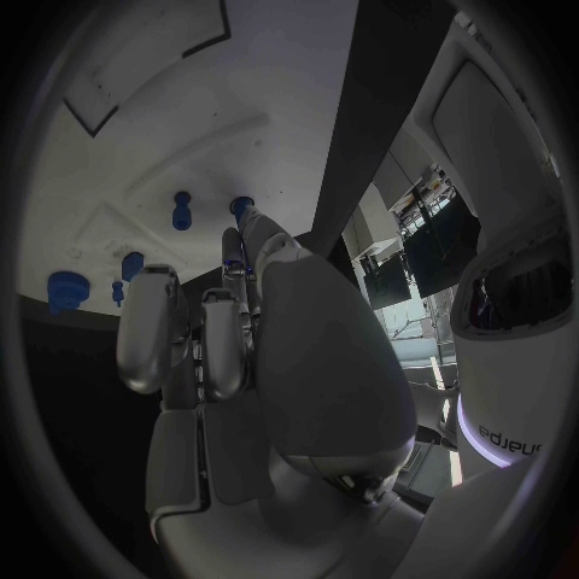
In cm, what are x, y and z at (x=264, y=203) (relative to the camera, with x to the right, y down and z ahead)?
(-2.0, -6.6, 14.6)

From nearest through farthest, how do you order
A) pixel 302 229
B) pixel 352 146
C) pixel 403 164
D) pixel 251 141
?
pixel 251 141 → pixel 352 146 → pixel 302 229 → pixel 403 164

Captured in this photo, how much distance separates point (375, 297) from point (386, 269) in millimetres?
309

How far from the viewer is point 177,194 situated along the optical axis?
0.094 m

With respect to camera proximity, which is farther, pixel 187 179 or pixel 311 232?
pixel 311 232

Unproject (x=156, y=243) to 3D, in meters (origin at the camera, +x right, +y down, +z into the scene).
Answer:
(-0.124, -0.035, 0.123)

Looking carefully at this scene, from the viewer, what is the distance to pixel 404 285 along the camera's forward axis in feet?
4.277

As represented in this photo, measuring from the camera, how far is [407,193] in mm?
747

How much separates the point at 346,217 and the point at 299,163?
0.163 m

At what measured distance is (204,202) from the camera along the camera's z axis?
0.371ft

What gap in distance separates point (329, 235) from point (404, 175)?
0.865 m

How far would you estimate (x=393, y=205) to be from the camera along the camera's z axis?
0.858 meters

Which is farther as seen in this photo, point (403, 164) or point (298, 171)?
point (403, 164)

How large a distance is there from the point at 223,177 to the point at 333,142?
94 millimetres

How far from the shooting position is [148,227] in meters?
0.104

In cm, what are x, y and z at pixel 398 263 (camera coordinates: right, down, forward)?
(110.0, -19.8, 134.7)

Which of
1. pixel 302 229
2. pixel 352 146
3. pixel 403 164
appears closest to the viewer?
pixel 352 146

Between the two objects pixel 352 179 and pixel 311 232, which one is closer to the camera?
pixel 352 179

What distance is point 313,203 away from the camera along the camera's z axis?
18.5 cm

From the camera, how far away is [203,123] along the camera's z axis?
0.214ft

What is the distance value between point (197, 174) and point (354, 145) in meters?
0.136

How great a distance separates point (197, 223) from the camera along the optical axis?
130 millimetres

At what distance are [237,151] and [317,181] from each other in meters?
0.093
